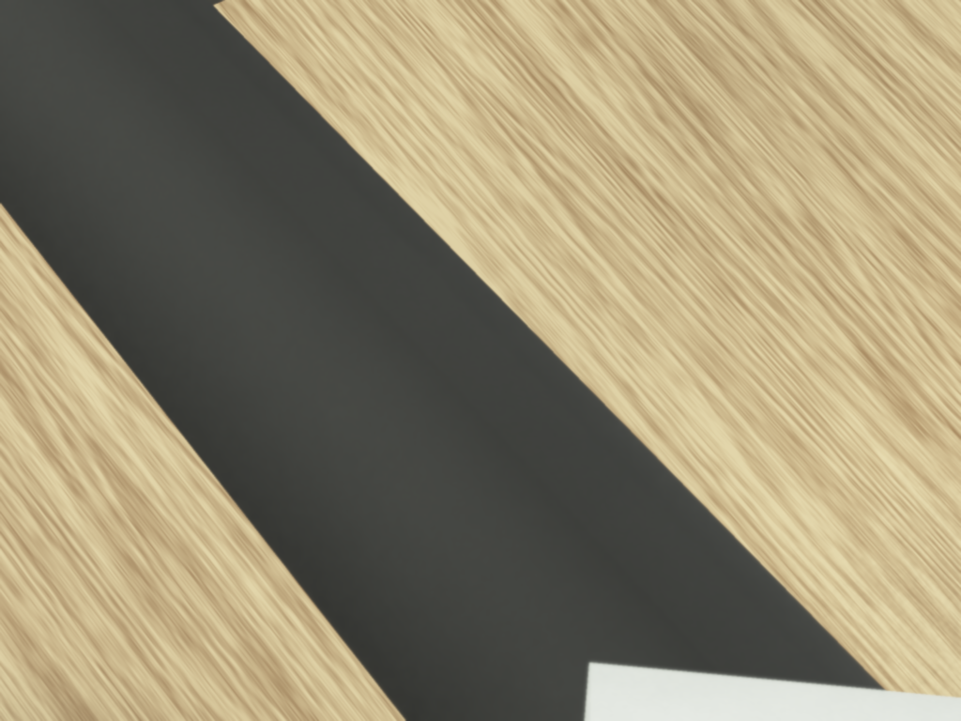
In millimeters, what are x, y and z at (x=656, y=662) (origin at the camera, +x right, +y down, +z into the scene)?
(22, 37, 268)

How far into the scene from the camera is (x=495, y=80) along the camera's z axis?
694 mm

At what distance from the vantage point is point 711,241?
0.674 metres

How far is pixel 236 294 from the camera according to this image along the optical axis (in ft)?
1.049

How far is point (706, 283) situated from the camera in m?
0.669

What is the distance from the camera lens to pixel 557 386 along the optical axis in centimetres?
30.6

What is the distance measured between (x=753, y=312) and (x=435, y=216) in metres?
0.102

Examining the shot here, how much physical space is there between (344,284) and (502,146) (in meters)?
0.376

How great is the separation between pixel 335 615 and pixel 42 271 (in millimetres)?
385

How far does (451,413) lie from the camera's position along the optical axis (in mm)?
297

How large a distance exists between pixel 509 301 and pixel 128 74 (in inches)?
12.77

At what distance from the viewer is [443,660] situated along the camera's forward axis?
284mm

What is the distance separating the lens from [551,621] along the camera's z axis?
0.901 feet

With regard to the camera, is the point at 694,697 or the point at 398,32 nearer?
the point at 694,697

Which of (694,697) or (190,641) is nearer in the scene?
(694,697)

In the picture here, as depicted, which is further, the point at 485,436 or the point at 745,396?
the point at 745,396

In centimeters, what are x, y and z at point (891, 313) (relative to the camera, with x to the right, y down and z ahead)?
(12.6, -1.5, 66.6)

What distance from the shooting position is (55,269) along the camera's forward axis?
36.1 centimetres

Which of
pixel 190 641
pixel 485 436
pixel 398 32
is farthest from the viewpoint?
pixel 398 32

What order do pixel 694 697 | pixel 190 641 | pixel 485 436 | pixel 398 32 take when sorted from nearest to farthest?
1. pixel 694 697
2. pixel 485 436
3. pixel 190 641
4. pixel 398 32

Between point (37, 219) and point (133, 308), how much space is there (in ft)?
0.108

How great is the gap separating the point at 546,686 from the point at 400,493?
36 mm

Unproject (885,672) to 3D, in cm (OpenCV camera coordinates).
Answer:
(11.7, 9.0, 62.6)
